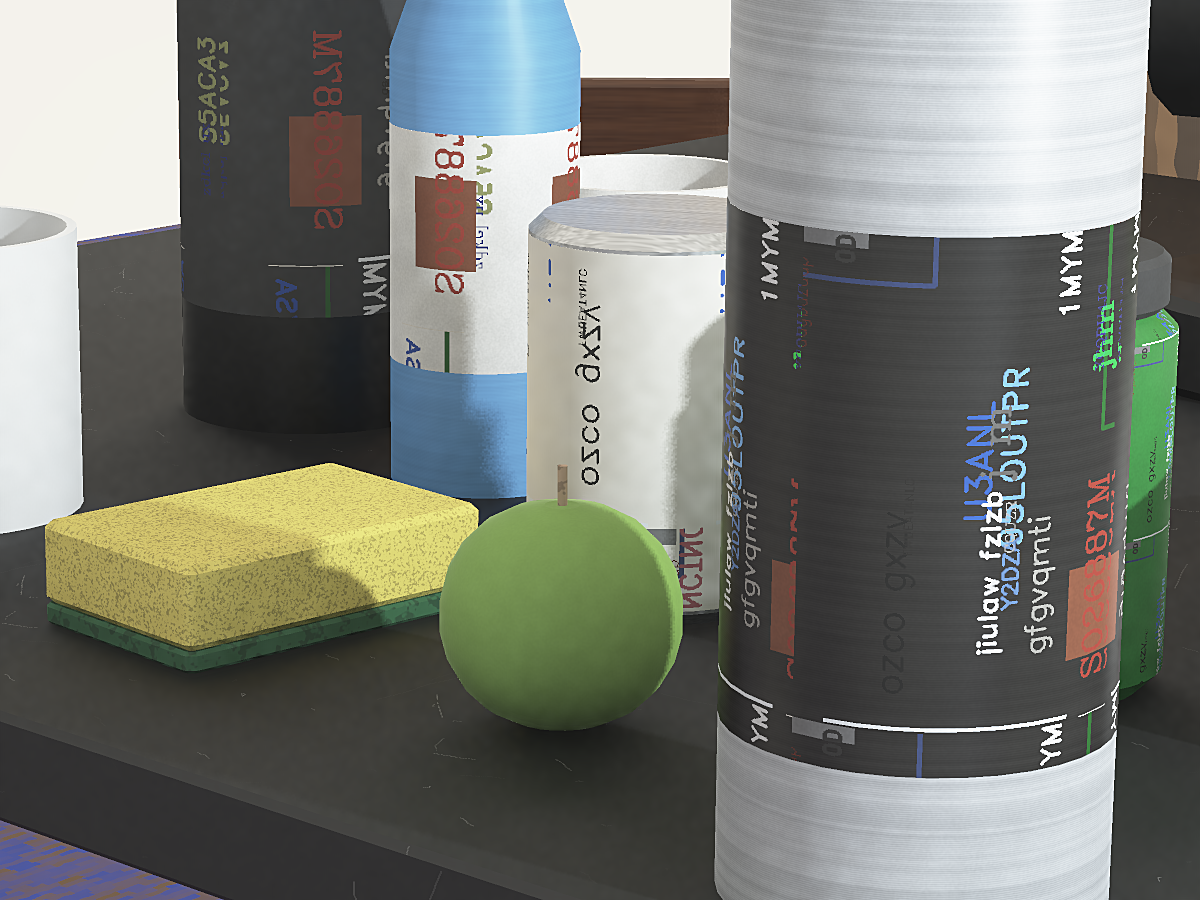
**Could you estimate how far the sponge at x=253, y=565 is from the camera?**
968 mm.

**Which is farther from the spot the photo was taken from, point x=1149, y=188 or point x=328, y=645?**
Point x=1149, y=188.

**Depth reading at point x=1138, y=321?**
922 mm.

